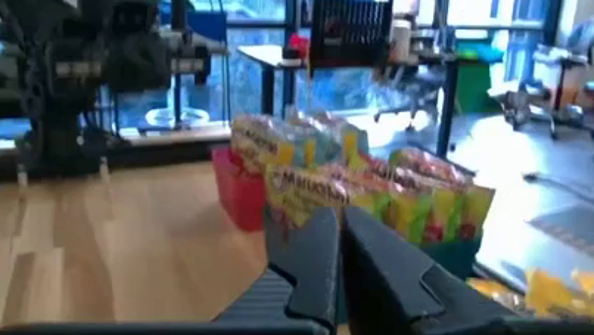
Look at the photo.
Checking: how far is point <382, 140> from my camera right now? Reply in plain English.
It's 3.89 meters away.
Of the two, point <326, 230> and point <577, 242>, which is closest to the camera? Reply in plain English.
Point <326, 230>, it seems.
Work out which of point <437, 229> and point <470, 22> is closer to the camera. Reply in plain English.
Point <437, 229> is nearer the lens.
Please tell me the depth of point <67, 201> as seen from the camera. Reply in plain English.
It's about 0.62 meters away.
